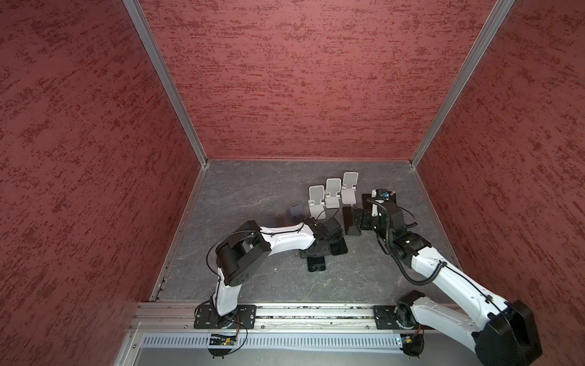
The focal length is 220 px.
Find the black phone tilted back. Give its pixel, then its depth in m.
(336, 250), 0.891 m
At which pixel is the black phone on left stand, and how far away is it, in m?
(346, 222), 0.980 m
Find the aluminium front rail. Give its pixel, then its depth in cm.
(159, 316), 76.5 cm
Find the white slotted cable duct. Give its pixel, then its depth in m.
(365, 340), 0.718 m
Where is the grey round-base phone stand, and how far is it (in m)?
(296, 211), 0.955 m
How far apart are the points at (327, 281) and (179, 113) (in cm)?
96.7
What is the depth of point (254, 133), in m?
1.123
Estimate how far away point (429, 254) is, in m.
0.549
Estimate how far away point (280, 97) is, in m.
0.964
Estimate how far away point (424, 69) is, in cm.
87.7
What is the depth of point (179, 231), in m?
1.017
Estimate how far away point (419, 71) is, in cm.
88.3
